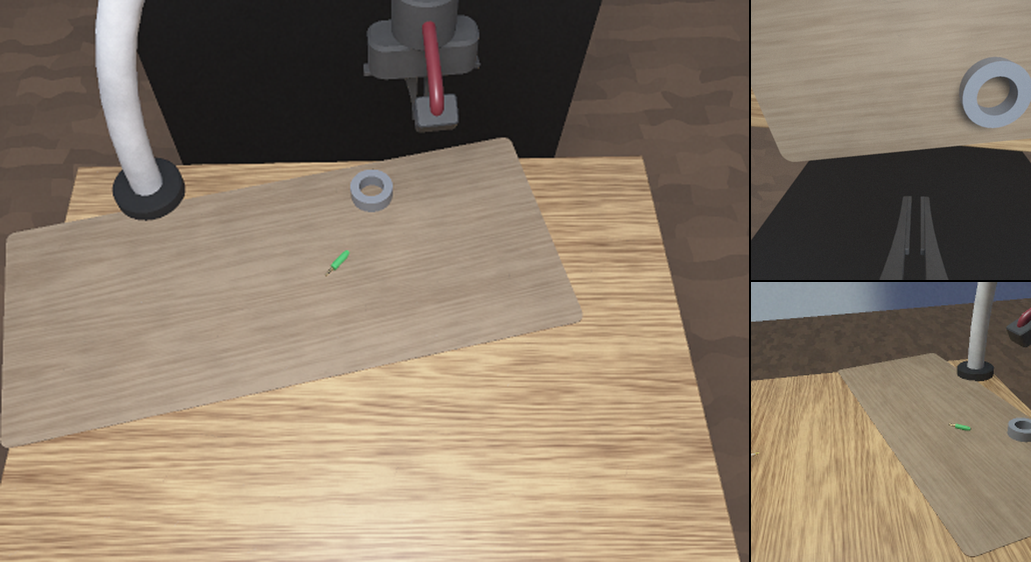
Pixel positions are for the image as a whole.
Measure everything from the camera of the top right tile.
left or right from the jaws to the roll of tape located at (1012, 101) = right
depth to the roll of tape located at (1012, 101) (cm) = 19.8
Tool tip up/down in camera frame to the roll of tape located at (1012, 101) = up
